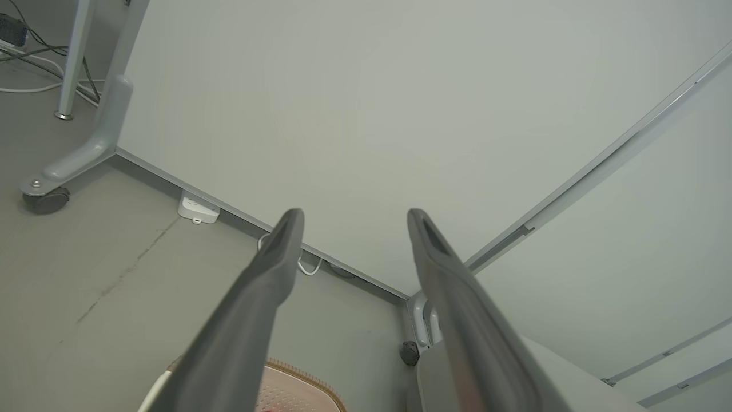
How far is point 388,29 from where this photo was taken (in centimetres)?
52.8

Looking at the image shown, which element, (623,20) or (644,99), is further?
(644,99)

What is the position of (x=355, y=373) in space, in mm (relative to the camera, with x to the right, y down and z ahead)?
(-27, 440, 692)

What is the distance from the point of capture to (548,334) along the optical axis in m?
1.09

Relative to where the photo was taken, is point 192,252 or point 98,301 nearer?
point 98,301

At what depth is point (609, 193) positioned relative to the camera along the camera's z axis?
2.432ft

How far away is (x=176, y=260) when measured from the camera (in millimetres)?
612

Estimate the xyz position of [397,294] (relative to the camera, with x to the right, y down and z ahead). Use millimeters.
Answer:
(104, 323, 933)

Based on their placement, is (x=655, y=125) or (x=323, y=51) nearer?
(x=323, y=51)

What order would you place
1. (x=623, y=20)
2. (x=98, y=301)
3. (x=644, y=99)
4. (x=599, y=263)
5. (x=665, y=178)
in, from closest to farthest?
(x=98, y=301) → (x=623, y=20) → (x=644, y=99) → (x=665, y=178) → (x=599, y=263)

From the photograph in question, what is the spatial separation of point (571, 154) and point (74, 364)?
1.06 m

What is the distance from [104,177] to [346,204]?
1.902ft

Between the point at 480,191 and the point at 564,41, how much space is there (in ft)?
1.20

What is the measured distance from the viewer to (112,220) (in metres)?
0.58

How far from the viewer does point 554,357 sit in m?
0.61

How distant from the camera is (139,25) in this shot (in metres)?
0.51

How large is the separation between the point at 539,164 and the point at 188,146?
2.778 feet

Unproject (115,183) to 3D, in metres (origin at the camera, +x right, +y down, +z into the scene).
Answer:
(-0.599, -0.034, 0.644)

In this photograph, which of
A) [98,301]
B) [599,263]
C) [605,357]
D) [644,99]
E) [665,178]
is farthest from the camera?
[605,357]

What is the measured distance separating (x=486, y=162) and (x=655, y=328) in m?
1.19

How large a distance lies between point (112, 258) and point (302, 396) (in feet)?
1.49

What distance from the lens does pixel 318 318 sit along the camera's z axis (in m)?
0.74

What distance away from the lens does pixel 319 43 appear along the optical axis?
1.758 feet
